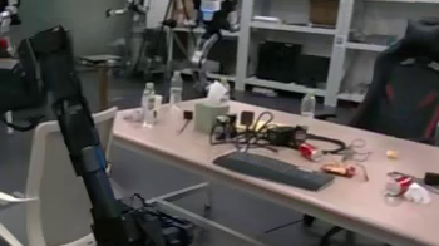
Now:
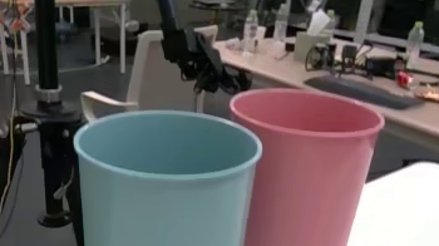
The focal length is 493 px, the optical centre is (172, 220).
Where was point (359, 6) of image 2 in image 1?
[236, 53]
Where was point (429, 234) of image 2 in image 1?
out of view
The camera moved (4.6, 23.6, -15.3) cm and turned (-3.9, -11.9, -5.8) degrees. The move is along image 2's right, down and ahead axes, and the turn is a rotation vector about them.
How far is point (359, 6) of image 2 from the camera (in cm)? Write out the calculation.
Match in image 1: (236, 53)
Lens distortion: small
With the camera's turn undone = (236, 53) rotated by (3.9, 11.9, 5.8) degrees = (368, 18)
Disparity in y = 18 - 6 = 12 px
Pixels from centre = 18 - 220 = -202 px
Depth = (focal length · move down - pixels from centre · move ahead) / disparity = (493 · 23.6 - (-202) · (-15.3)) / 12 = (11634.8 - 3090.6) / 12 = 8544.2 / 12 = 712.0 cm
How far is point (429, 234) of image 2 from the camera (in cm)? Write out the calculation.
Match in image 1: out of view, so can't triangulate
Estimated depth ≈ 75.6 cm
